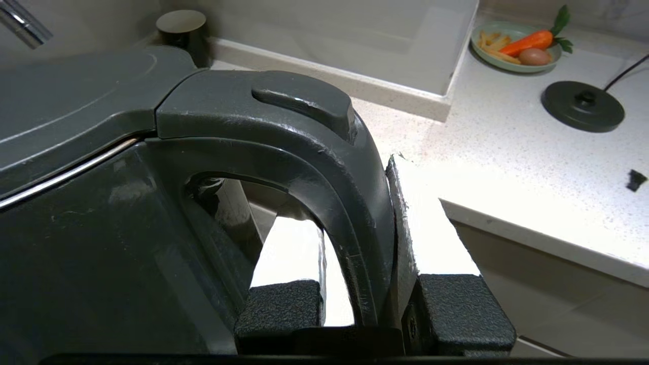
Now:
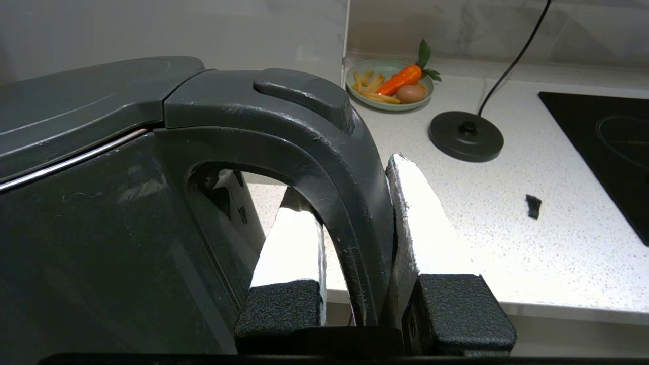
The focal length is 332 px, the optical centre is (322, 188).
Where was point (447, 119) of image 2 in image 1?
[564, 88]
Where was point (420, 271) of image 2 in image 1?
on the gripper
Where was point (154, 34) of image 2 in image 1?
out of view
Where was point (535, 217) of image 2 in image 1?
[633, 189]
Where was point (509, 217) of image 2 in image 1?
[603, 183]
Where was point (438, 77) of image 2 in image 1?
[569, 48]
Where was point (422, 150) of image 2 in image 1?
[528, 110]
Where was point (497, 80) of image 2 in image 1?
[641, 62]
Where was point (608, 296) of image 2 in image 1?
out of view
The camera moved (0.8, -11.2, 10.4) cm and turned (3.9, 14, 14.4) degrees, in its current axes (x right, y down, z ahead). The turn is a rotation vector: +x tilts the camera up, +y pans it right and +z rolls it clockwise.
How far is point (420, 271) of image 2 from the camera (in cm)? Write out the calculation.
In image 1: it moves with the camera, so can't triangulate
Depth ≈ 7.3 cm
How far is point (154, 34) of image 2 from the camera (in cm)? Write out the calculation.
In image 1: out of view, so can't triangulate
Depth ≈ 37.7 cm
